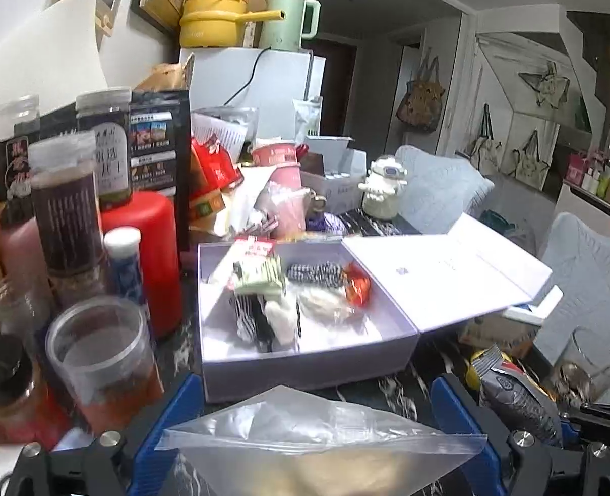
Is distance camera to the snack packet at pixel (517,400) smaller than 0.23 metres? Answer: Yes.
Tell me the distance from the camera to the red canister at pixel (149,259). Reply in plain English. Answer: Looking through the camera, the red canister at pixel (149,259) is about 0.28 metres away.
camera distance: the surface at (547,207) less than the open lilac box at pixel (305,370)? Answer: No.
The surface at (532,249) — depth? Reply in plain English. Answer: Along the camera's viewing axis, the surface at (532,249) is 1.74 metres out.
